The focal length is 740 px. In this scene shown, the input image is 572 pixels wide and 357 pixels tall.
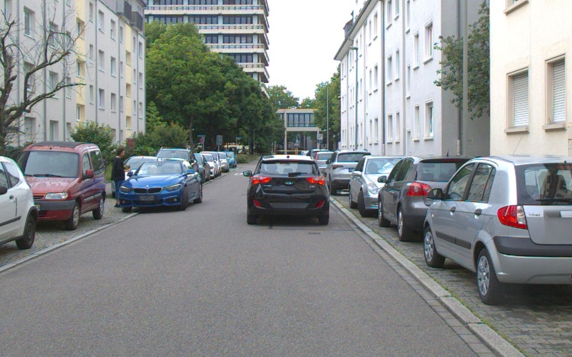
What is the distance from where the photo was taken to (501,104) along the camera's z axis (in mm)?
20344

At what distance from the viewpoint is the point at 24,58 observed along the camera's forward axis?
38.5 meters

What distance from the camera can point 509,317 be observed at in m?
6.91

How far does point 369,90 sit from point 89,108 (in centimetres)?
1946

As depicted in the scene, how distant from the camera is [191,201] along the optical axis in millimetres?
21459

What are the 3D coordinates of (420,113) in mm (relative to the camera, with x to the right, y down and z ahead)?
(5900, -2726, 32141)

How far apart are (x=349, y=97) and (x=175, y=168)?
4250 centimetres

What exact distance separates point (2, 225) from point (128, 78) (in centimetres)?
5572

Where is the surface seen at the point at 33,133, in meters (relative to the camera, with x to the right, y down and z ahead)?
(-13.67, -2.35, 40.28)

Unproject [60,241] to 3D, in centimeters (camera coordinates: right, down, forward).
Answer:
(-417, 111, 1379)

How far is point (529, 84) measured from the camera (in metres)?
18.1

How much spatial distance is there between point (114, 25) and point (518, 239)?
56483 mm

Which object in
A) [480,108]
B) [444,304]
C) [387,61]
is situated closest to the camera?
[444,304]

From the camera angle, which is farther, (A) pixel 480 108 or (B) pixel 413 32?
(B) pixel 413 32

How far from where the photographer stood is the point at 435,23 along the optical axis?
1130 inches

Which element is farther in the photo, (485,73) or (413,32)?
(413,32)

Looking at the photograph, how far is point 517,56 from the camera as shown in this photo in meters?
18.9

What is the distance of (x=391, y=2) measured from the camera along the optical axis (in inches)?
1556

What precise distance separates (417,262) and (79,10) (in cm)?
4351

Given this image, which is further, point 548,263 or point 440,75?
point 440,75

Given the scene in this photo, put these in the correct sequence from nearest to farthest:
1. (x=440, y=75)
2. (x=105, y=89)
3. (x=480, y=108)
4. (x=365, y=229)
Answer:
(x=365, y=229)
(x=480, y=108)
(x=440, y=75)
(x=105, y=89)

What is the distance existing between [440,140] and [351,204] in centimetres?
825

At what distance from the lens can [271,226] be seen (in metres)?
15.5
